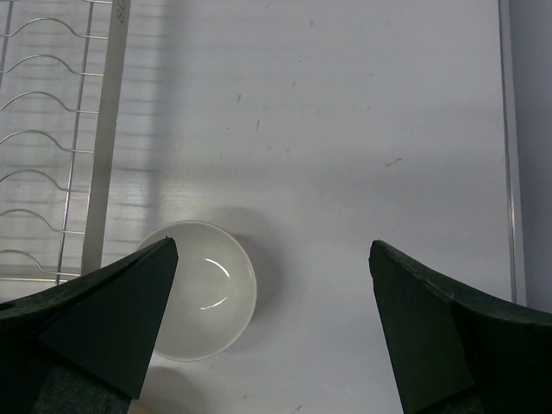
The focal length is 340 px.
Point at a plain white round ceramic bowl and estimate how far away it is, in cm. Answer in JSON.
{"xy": [210, 310], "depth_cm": 33.5}
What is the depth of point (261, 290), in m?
0.34
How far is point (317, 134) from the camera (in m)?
0.36
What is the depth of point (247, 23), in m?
0.37
